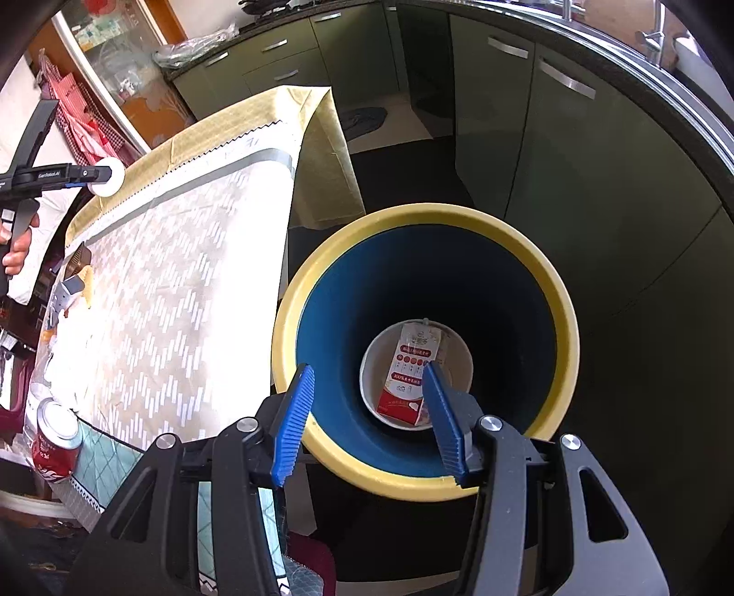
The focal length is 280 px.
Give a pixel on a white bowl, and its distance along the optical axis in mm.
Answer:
(372, 367), 332 mm

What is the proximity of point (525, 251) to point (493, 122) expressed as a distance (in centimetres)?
59.2

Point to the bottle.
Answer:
(117, 167)

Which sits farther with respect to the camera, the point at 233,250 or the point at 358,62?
the point at 358,62

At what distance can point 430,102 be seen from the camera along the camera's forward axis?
0.978m

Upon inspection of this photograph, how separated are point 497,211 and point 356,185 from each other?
49.8 centimetres

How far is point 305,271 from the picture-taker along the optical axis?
23.0 centimetres

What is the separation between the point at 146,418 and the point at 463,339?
12.98 inches

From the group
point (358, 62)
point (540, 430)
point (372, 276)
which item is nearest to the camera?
point (540, 430)

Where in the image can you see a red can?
[53, 440]

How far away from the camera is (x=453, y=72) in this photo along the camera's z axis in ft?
2.093

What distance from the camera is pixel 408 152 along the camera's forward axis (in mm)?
1222

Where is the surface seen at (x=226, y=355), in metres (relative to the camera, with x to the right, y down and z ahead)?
(-0.091, 0.034, 0.168)

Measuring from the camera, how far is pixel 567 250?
0.448 metres

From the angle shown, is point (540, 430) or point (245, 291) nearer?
point (540, 430)

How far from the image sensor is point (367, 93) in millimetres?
1418

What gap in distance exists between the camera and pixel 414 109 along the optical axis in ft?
4.151

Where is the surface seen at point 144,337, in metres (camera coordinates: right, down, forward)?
(-0.187, 0.030, 0.187)

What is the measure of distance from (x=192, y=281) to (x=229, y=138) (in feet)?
0.701

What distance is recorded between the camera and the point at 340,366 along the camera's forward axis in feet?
0.976
